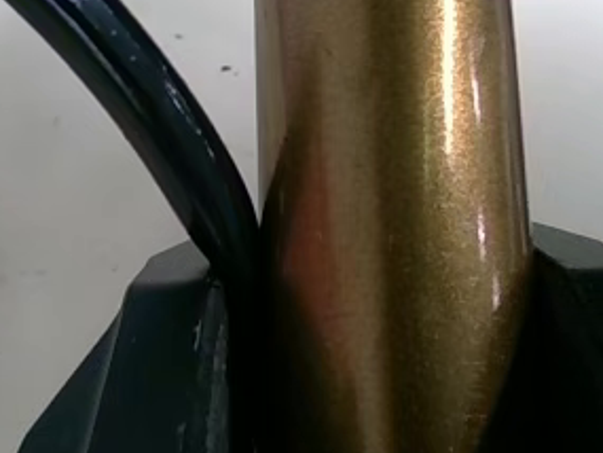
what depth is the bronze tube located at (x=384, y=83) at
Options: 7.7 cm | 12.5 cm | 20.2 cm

7.7 cm

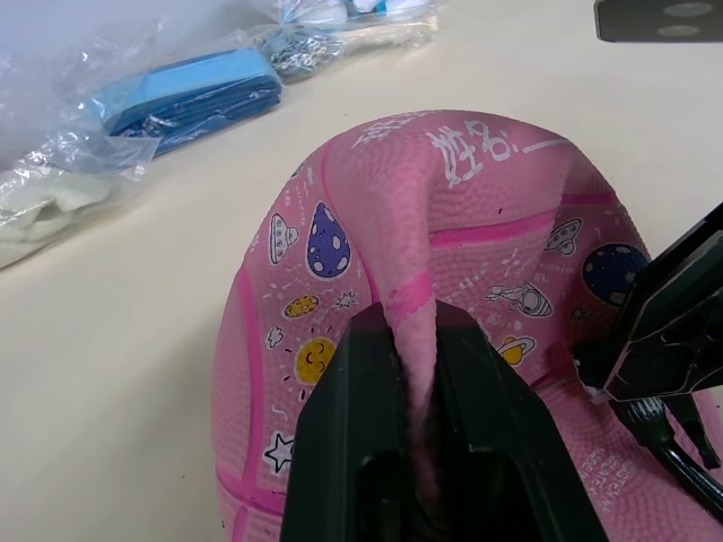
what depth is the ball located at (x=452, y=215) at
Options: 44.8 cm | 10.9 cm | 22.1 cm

10.9 cm

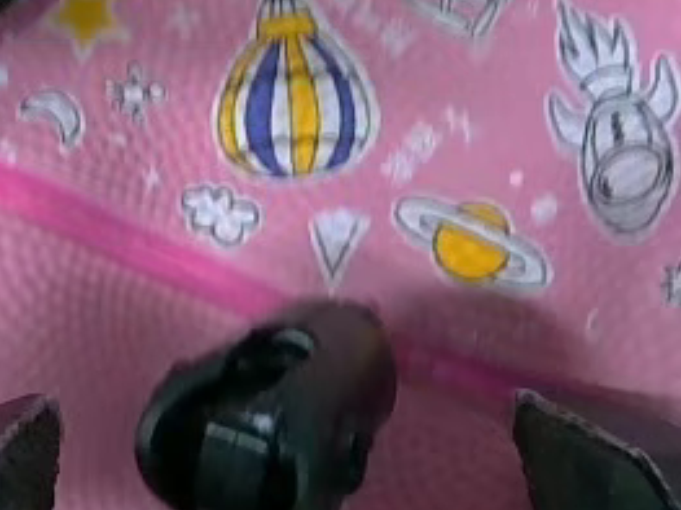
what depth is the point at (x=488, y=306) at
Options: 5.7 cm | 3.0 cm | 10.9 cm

10.9 cm

